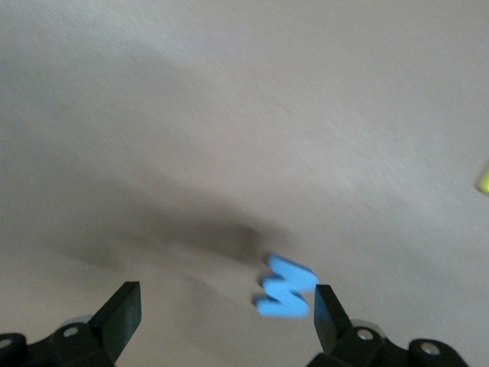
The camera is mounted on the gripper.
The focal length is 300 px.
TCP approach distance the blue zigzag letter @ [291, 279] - 19 millimeters
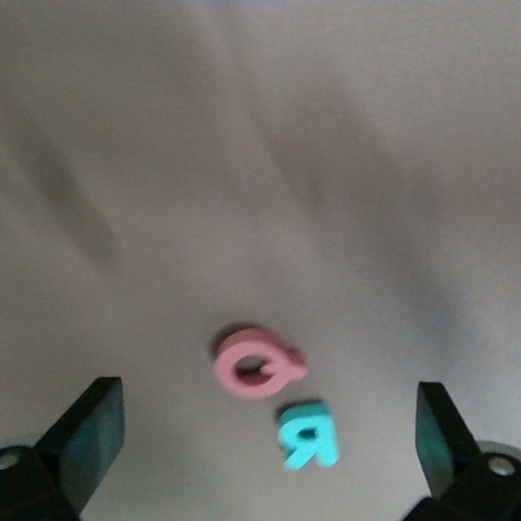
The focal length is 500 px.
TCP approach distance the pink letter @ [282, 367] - 51 millimeters
